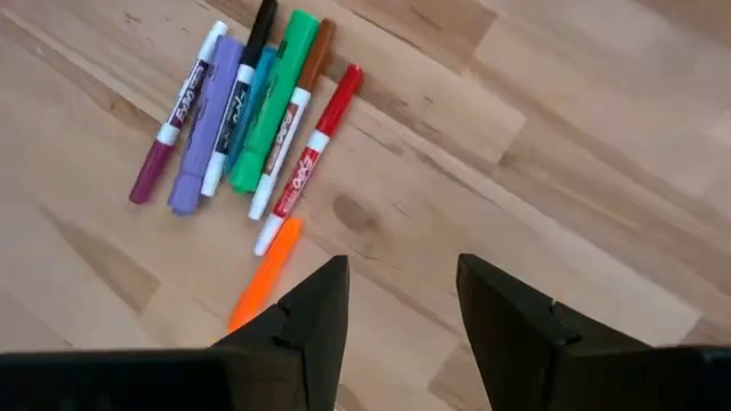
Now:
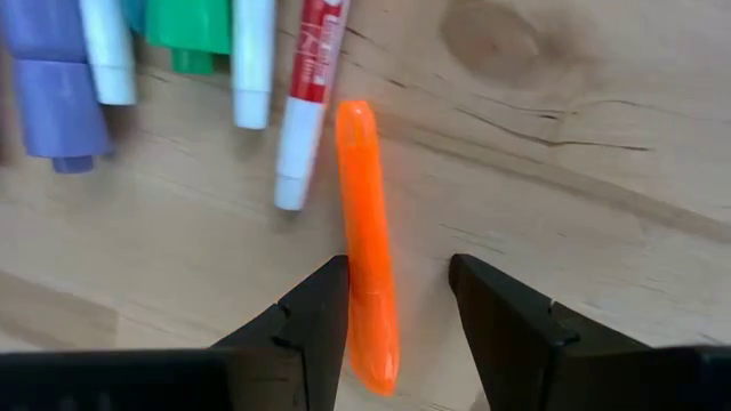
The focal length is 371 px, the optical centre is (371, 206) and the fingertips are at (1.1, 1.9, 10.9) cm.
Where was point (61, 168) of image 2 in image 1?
[175, 212]
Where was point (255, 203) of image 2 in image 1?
[243, 248]
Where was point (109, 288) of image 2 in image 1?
[165, 270]
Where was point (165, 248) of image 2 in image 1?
[198, 258]
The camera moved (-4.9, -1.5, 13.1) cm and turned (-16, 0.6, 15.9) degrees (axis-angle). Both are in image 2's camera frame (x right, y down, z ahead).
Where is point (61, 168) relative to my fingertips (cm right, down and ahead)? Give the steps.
Same point in image 1: (175, 212)
Lens distortion: small
Corrected for the turn = (175, 212) rotated by (16, -0.6, -15.9) degrees = (162, 164)
Disparity in x = 162 - 61 = 101 px
Pixels from centre = 162 - 371 = -209 px
Depth = (focal length * move right - pixels from centre * move ahead) / disparity = (371 * (-4.9) - (-209) * 13.1) / 101 = (-1817.9 - (-2737.9)) / 101 = 920 / 101 = 9.1 cm
Right of the camera ~ -7.8 cm
Down from the camera ~ -0.9 cm
From the fingertips = (right, down, depth) - fingertips = (-7.8, -0.9, 9.1) - (1.1, 1.9, 10.9) = (-8.9, -2.8, -1.8) cm
If I closed now, would that point be between the fingertips? no
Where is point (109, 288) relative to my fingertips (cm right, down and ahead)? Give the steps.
Same point in image 1: (165, 270)
Lens distortion: small
Corrected for the turn = (165, 270) rotated by (16, -0.6, -15.9) degrees = (177, 220)
Disparity in x = 177 - 109 = 68 px
Pixels from centre = 177 - 371 = -194 px
Depth = (focal length * move right - pixels from centre * move ahead) / disparity = (371 * (-4.9) - (-194) * 13.1) / 68 = (-1817.9 - (-2541.4)) / 68 = 723.5 / 68 = 10.6 cm
Right of the camera = (x - centre x) * depth / focal length = (109 - 371) * 10.6 / 371 = -7.5 cm
Down from the camera = (y - centre y) * depth / focal length = (288 - 206) * 10.6 / 371 = 2.3 cm
From the fingertips = (right, down, depth) - fingertips = (-7.5, 2.3, 10.6) - (1.1, 1.9, 10.9) = (-8.6, 0.4, -0.3) cm
If I closed now, would that point be between the fingertips? no
